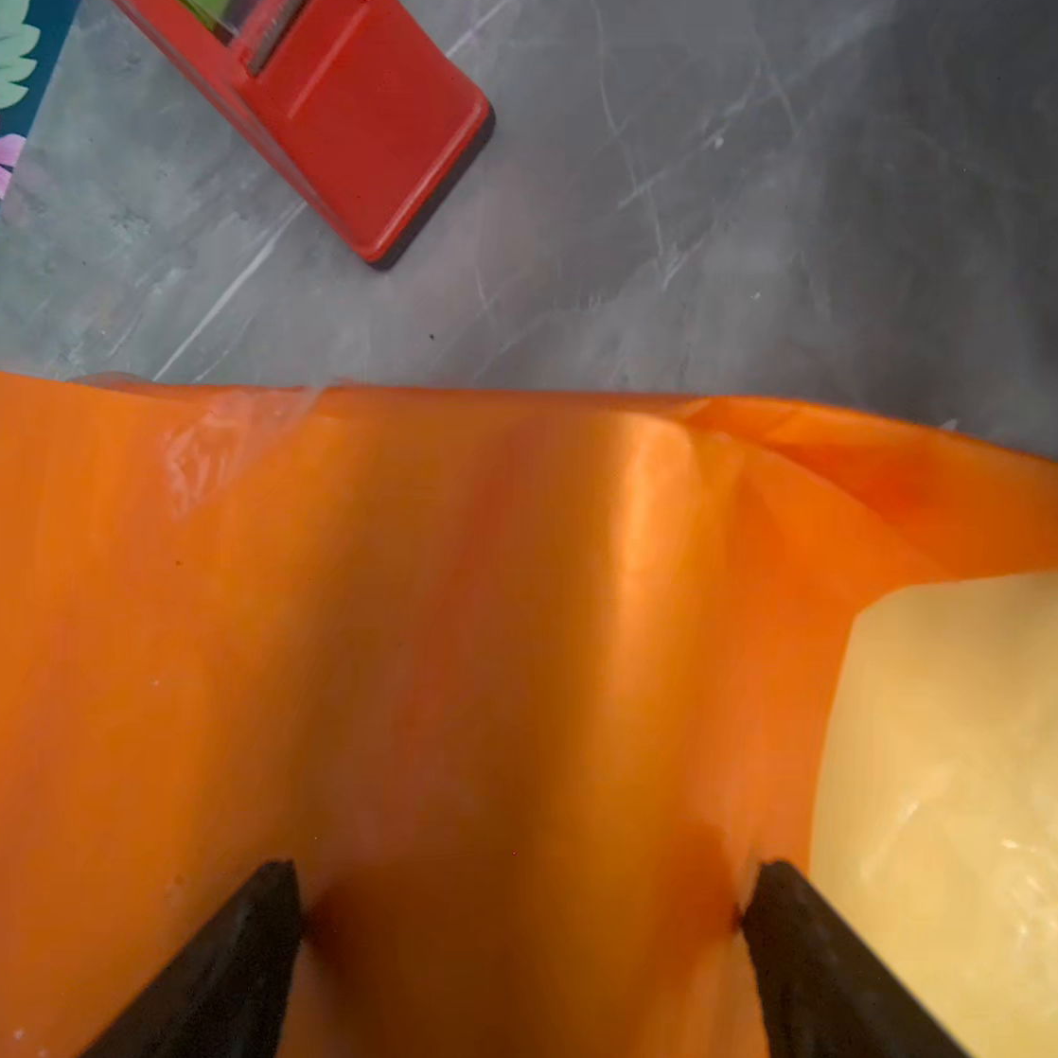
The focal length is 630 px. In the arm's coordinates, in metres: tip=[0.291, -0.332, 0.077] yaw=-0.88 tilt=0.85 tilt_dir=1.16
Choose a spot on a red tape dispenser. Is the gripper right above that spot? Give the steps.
Red tape dispenser: pixel (296, 44)
Where the gripper would land: (650, 838)
Offset right in the image ≈ -0.061 m
Offset up in the image ≈ 0.181 m
Image right, in the arm's axes = (cos(yaw), sin(yaw)) = (cos(-0.88), sin(-0.88)) = (0.637, -0.771)
Image up, in the arm's axes = (-sin(yaw), cos(yaw)) = (0.771, 0.637)
Move = offset right · image right + offset up · image up = -0.061 · (0.637, -0.771) + 0.181 · (0.771, 0.637) = (0.101, 0.162) m
Target = tip + move = (0.291, -0.332) + (0.101, 0.162) = (0.392, -0.170) m
Length of the move = √(0.101² + 0.162²) = 0.191 m
Lined up (within 0.02 m)? 0.191 ≥ 0.02, so no
